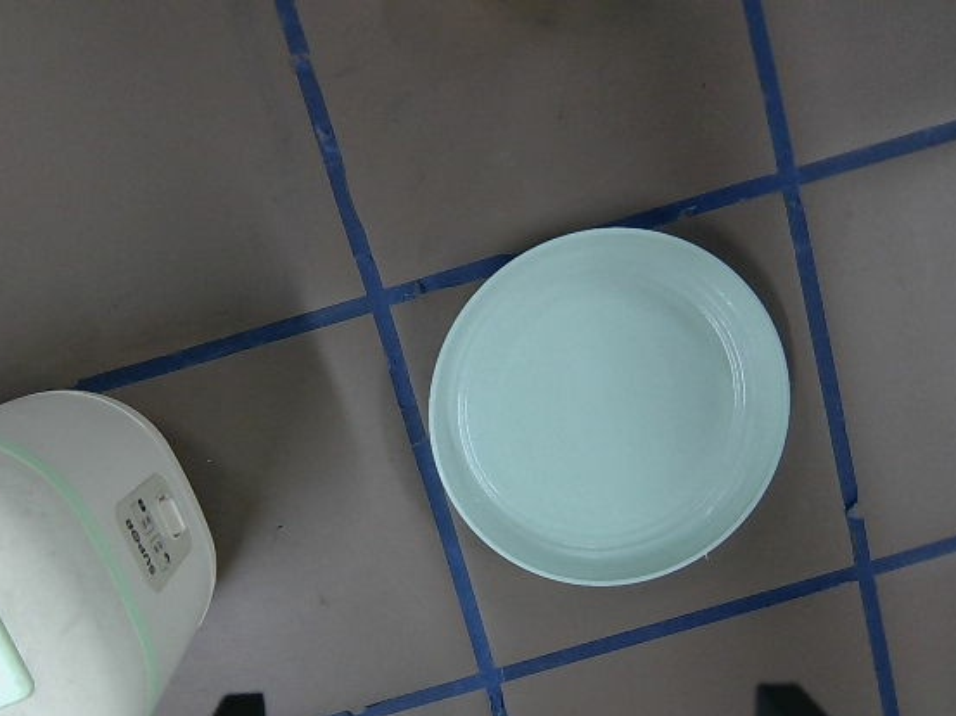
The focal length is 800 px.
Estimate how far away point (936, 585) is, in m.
0.495
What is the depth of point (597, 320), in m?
0.449
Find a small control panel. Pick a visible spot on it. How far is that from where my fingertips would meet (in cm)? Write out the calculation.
Where the fingertips would meet: at (505, 704), depth ≈ 16.0 cm
Small control panel: at (154, 526), depth ≈ 37.0 cm
Forward = object depth − fingertip depth = 37.0 − 16.0 = 21.0 cm
Right of the fingertips ≈ -14.6 cm
Down from the fingertips ≈ -0.6 cm
Total distance = √(forward² + right² + down²) = √(21.0² + (-14.6)² + (-0.6)²) = 25.6 cm
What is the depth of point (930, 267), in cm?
45.8
